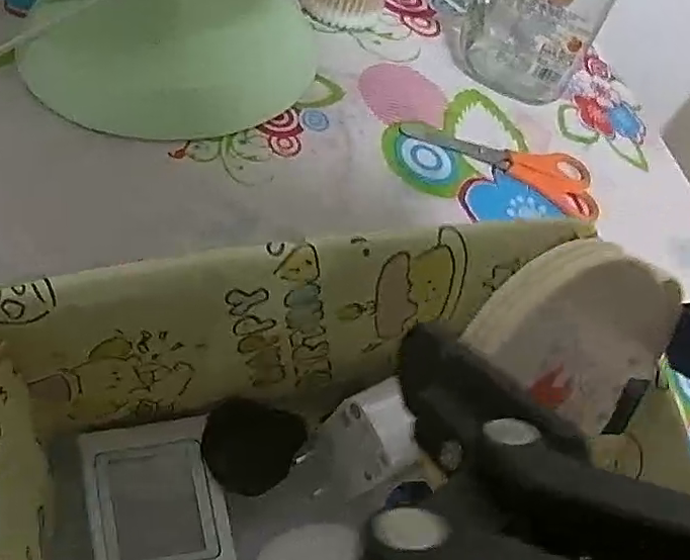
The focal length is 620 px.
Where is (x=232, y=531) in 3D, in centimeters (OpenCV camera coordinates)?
(-3.3, 7.9, 18.1)

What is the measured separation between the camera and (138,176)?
0.278m

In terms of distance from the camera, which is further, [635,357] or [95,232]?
[95,232]

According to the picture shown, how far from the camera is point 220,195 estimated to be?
0.930 ft

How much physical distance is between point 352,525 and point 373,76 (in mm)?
263

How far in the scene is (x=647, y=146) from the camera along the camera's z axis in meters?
0.418

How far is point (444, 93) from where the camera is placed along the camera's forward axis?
0.374 m

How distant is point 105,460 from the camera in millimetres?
180

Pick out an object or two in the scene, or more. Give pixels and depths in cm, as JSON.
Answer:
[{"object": "white charger", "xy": [368, 421], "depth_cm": 18.5}, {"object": "yellow cartoon-print box", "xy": [136, 340], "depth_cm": 15.6}]

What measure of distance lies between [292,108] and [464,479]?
0.917ft

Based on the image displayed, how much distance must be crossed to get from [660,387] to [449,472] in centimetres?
11.3

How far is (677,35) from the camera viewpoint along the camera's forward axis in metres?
0.586

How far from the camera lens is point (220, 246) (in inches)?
10.58

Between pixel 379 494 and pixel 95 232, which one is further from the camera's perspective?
pixel 95 232

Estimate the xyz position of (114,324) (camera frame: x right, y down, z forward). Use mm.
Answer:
(-57, 11, 147)

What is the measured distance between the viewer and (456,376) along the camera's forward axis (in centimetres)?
10.6

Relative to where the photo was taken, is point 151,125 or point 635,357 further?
point 151,125

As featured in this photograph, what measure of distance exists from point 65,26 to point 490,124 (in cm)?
25.4
